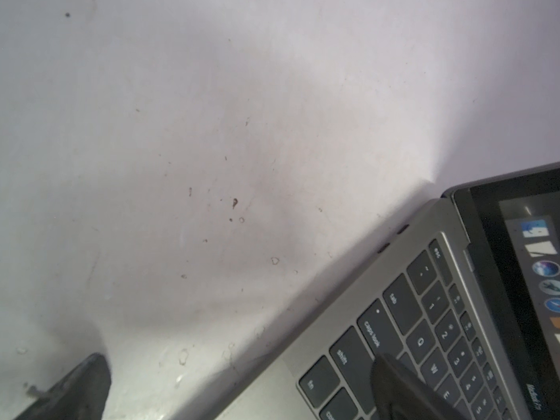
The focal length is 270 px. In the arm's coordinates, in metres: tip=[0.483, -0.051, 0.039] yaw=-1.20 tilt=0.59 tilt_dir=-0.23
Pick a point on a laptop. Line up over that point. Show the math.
Laptop: at (492, 295)
Spot straight below the gripper: (228, 345)
Offset right in the picture ≈ 0.156 m
Offset up in the picture ≈ 0.008 m
Picture right, in the arm's axes = (cos(yaw), sin(yaw)) = (cos(-1.20), sin(-1.20)) = (0.362, -0.932)
Picture up, in the arm's axes = (-sin(yaw), cos(yaw)) = (0.932, 0.362)
Move = offset right × picture right + offset up × picture up = 0.156 × (0.362, -0.932) + 0.008 × (0.932, 0.362) = (0.064, -0.142) m
Target = tip + move = (0.483, -0.051) + (0.064, -0.142) = (0.547, -0.193) m
Length of the move = √(0.064² + (-0.142)²) = 0.156 m
Lined up already (within 0.02 m)? 0.156 ≥ 0.02, so no
